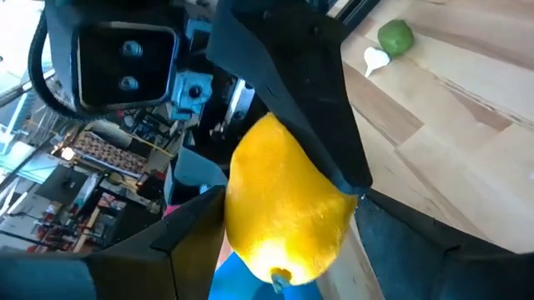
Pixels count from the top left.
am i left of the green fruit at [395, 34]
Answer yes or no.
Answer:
yes
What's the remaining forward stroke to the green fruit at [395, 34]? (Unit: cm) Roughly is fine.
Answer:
30 centimetres more.
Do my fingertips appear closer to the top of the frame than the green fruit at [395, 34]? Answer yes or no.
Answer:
No.
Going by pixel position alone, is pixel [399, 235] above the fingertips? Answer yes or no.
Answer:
No.
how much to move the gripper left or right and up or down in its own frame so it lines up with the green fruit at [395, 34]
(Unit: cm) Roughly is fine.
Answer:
Move 16 centimetres to the right and 8 centimetres up.
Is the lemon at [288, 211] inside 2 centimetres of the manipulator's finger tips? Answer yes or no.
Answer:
no
